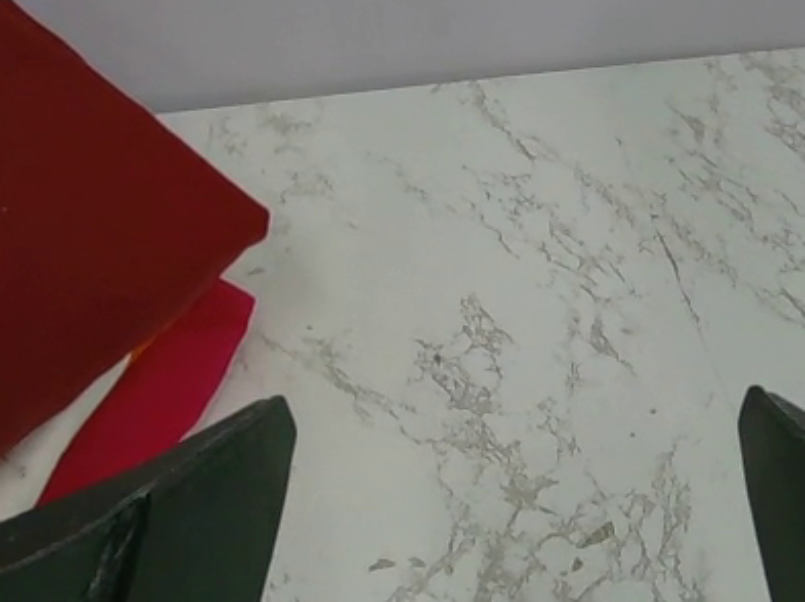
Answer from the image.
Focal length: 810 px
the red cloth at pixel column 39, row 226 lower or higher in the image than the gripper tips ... higher
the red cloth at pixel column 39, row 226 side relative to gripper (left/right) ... left
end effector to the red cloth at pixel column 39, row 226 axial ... 0.200 meters
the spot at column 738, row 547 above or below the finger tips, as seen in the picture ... below
